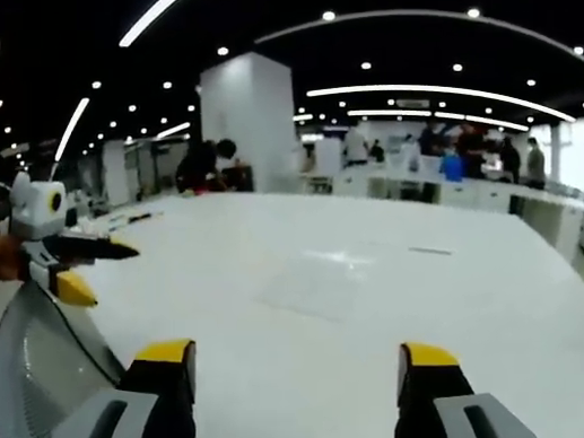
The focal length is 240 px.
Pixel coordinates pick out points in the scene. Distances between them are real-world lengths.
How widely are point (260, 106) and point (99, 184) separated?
3.978 meters

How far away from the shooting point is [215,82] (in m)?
2.913

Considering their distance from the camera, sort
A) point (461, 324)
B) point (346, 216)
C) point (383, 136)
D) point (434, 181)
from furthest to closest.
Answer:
point (383, 136) > point (434, 181) > point (346, 216) > point (461, 324)

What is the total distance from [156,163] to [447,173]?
570.3cm

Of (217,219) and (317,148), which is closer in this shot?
(217,219)

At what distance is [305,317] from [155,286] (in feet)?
1.082

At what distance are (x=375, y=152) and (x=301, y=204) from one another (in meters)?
4.947

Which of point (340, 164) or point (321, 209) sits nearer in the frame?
point (321, 209)

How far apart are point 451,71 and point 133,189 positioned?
7.247m

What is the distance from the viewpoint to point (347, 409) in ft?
0.600

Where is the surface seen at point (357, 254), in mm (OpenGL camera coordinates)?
(158, -85, -557)

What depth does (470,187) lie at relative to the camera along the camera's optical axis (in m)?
1.959

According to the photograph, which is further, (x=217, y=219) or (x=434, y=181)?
(x=434, y=181)

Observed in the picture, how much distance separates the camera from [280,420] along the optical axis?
0.175m

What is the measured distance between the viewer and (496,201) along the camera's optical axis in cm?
180.8

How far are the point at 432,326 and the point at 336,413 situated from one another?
0.653 feet

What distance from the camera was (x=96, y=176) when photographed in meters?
3.867

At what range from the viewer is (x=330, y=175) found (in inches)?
108.28

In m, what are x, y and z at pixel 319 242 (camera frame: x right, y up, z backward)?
(0.074, -0.064, -0.652)

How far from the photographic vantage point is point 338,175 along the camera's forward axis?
261.2 cm

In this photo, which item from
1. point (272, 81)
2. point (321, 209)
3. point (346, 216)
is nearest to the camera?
point (346, 216)

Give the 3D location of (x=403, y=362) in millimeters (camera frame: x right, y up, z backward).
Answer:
(49, -63, -83)

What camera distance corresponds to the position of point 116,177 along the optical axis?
4272 mm
